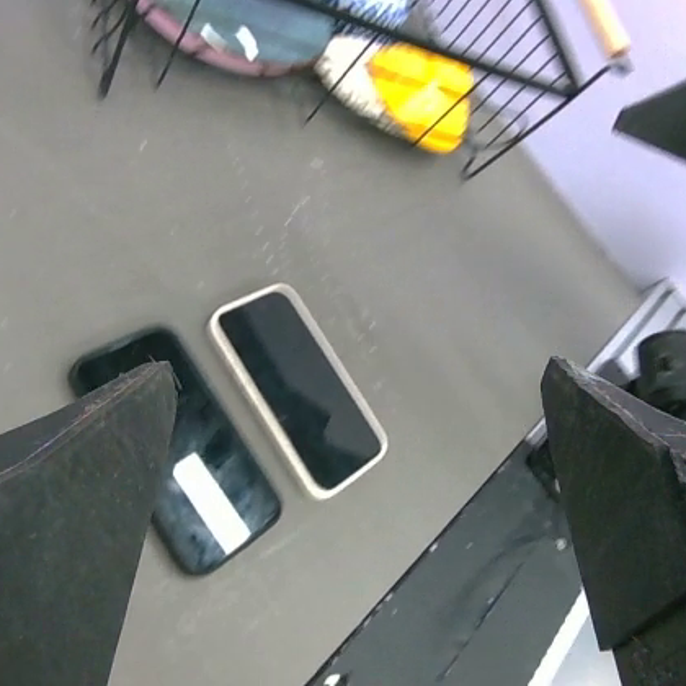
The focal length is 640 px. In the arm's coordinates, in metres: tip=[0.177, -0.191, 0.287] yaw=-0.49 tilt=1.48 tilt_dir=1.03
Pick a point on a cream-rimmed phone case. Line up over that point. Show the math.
Cream-rimmed phone case: pixel (299, 387)
Spot straight below the gripper: (108, 572)
Gap right in the picture: about 0.103 m
Gap up in the picture: about 0.132 m
Picture right, in the arm's axes = (cos(yaw), sin(yaw)) = (cos(-0.49), sin(-0.49)) = (0.882, -0.471)
Picture up, in the arm's axes = (-sin(yaw), cos(yaw)) = (0.471, 0.882)
Move = gap right * picture right + gap up * picture up = 0.103 * (0.882, -0.471) + 0.132 * (0.471, 0.882) = (0.153, 0.068) m
New position = tip + move = (0.177, -0.191) + (0.153, 0.068) = (0.330, -0.123) m
Distance to move = sqrt(0.153^2 + 0.068^2) = 0.167 m
Already lined up (within 0.02 m)? 0.167 >= 0.02, so no
